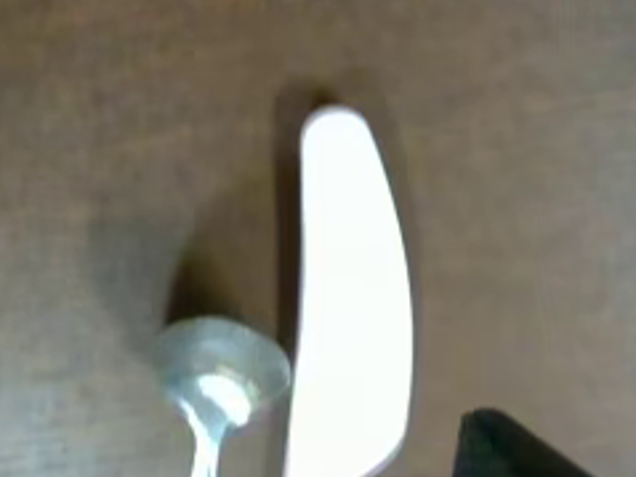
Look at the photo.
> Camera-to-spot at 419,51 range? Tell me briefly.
It's 148 mm away.
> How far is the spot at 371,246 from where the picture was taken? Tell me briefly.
It's roughly 162 mm from the lens.
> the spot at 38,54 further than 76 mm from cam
yes
